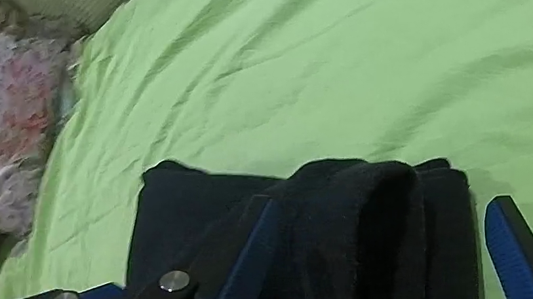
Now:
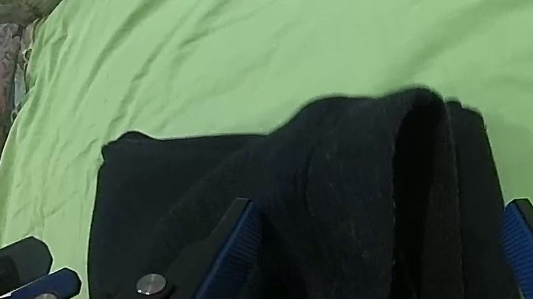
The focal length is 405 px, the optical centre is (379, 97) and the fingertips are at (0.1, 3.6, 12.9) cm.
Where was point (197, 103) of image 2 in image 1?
[230, 134]
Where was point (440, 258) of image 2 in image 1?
out of view
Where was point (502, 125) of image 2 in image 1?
[489, 182]
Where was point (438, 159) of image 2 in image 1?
[412, 221]
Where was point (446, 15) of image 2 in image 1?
[451, 70]
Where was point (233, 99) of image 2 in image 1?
[262, 133]
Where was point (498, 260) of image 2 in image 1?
out of view
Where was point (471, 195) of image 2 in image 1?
[443, 250]
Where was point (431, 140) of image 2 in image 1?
[404, 205]
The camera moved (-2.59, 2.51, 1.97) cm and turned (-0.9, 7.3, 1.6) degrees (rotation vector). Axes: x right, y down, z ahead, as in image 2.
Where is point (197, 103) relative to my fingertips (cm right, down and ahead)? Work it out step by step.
In image 1: (230, 134)
Lens distortion: large, but it mostly cancels out here
With the camera's turn undone = (230, 134) rotated by (0.9, -7.3, -1.6) degrees = (170, 135)
Disparity in y = 135 - 103 = 32 px
Pixels from centre = 135 - 97 = 38 px
Depth = (focal length * move down - pixels from centre * move ahead) / disparity = (405 * 2.51 - 38 * 1.97) / 32 = (1016.55 - 74.86) / 32 = 941.69 / 32 = 29.4 cm
Right of the camera: about -14.3 cm
Down from the camera: about 0.4 cm
Offset = (right, down, depth) - fingertips = (-14.3, 0.4, 29.4) - (0.1, 3.6, 12.9) = (-14.4, -3.2, 16.5) cm
Would closing now pinch that exact spot? no
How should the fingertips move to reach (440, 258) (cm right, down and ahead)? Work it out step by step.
In image 1: out of view, so can't triangulate
Estimated depth: about 12.6 cm
Right of the camera: about 2.0 cm
Down from the camera: about 5.4 cm
Offset = (right, down, depth) - fingertips = (2.0, 5.4, 12.6) - (0.1, 3.6, 12.9) = (1.9, 1.8, -0.3) cm
Would closing now pinch that exact spot? maybe
